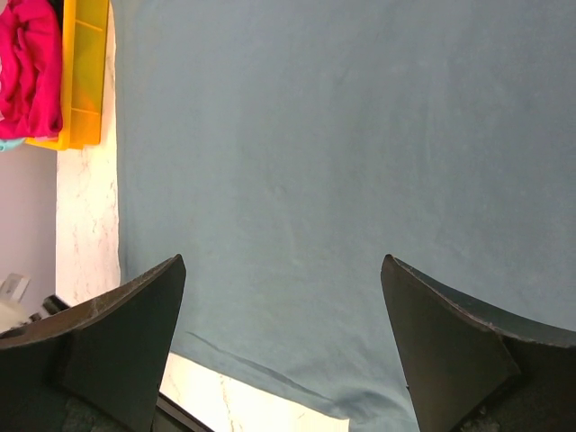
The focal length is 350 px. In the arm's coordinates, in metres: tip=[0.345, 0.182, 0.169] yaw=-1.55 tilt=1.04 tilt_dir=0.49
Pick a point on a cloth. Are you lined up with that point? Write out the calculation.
Cloth: pixel (304, 139)
Where the gripper would land if it went straight down: (405, 245)
Offset right in the picture ≈ -0.091 m
Offset up in the picture ≈ 0.095 m
Picture right, in the arm's axes = (cos(yaw), sin(yaw)) = (cos(-1.55), sin(-1.55)) = (0.021, -1.000)
Picture up, in the arm's axes = (-sin(yaw), cos(yaw)) = (1.000, 0.021)
Move = offset right · picture right + offset up · picture up = -0.091 · (0.021, -1.000) + 0.095 · (1.000, 0.021) = (0.093, 0.093) m
New position = tip + move = (0.345, 0.182) + (0.093, 0.093) = (0.438, 0.275) m
Length of the move = √(0.093² + 0.093²) = 0.132 m
Lined up (within 0.02 m)? 0.132 ≥ 0.02, so no
